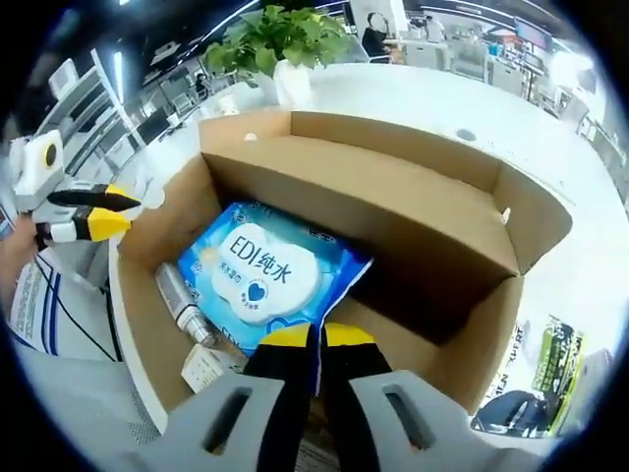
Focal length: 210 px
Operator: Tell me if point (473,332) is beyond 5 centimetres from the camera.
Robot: Yes.
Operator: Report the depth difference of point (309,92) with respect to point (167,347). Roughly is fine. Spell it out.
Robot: Thirty-nine centimetres.
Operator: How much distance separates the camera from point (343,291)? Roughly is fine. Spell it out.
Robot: Twelve centimetres.
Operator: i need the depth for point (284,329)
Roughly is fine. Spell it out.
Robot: Ten centimetres.
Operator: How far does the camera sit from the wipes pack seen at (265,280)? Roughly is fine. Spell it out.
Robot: Fifteen centimetres.
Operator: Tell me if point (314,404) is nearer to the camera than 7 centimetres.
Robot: No.
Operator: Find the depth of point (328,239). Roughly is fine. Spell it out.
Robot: Fifteen centimetres.
